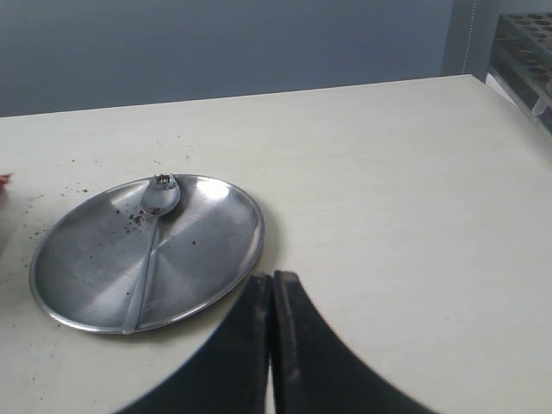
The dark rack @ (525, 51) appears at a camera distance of 54.6 cm.
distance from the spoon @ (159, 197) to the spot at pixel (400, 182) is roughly 25.7 cm
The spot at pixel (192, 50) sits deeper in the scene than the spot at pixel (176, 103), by 14.2 cm.
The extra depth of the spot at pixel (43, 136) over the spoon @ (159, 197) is 17.5 cm.
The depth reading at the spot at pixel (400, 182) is 46.3 cm.
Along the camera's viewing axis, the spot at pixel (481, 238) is 38.5 cm out.
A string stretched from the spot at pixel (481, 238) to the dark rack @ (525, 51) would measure 30.3 cm.
